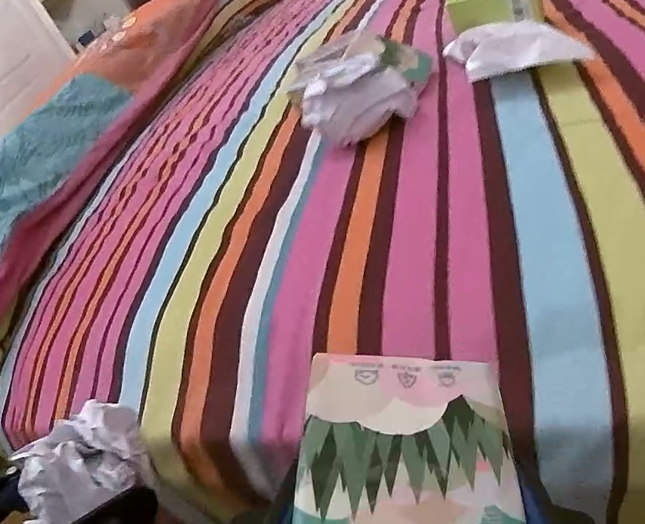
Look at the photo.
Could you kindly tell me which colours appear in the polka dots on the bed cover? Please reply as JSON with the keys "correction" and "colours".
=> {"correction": "The bed cover has stripes, not polka dots.", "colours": ["pink", "orange", "dark brown", "light blue", "yellow-green", "white"]}
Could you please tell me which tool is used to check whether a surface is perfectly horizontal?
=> A spirit level
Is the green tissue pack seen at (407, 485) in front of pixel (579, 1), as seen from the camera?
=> Yes.
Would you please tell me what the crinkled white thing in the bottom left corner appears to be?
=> Crumpled paper or tissue
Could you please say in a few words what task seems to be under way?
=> Tidying items off a bed
